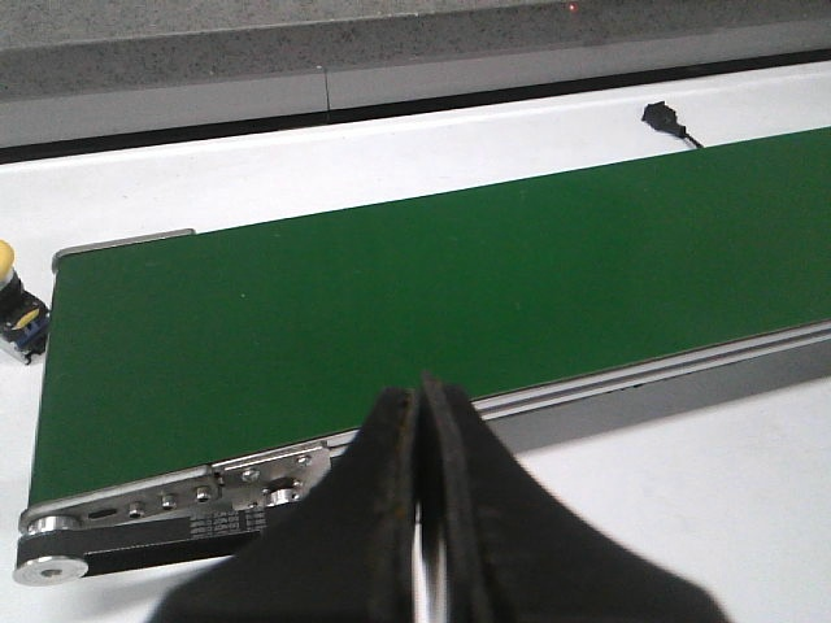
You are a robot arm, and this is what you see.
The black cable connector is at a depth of 55.9 centimeters.
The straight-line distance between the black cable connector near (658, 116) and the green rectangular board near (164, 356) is 45.1 centimeters.
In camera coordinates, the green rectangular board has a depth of 32.6 centimeters.
